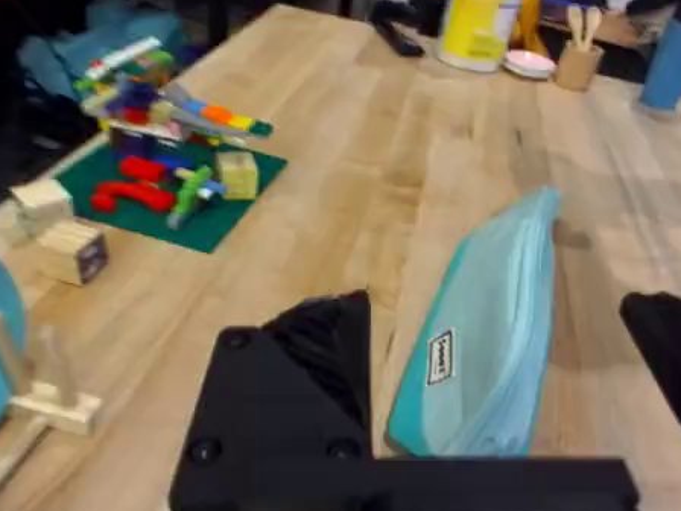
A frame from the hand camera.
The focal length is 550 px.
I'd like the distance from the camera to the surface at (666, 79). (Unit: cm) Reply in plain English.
The depth of the surface at (666, 79) is 80.5 cm.
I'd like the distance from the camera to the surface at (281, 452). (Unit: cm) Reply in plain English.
The depth of the surface at (281, 452) is 10.2 cm.
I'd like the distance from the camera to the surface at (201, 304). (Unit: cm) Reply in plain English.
The depth of the surface at (201, 304) is 38.3 cm.
